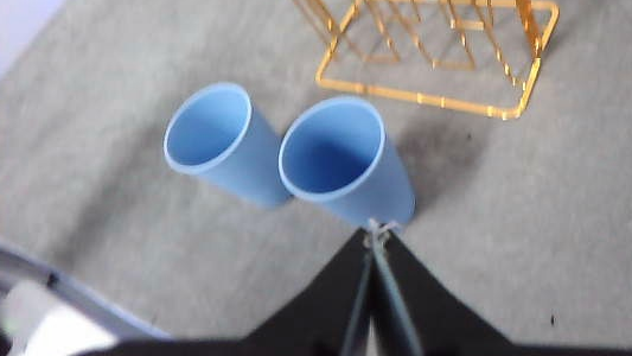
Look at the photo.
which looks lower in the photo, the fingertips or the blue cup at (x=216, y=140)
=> the fingertips
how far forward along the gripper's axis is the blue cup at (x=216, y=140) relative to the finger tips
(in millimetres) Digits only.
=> 345
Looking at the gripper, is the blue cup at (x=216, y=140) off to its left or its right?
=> left
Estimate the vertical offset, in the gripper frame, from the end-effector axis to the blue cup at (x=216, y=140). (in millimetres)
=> down: 111
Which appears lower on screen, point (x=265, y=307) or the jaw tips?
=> point (x=265, y=307)
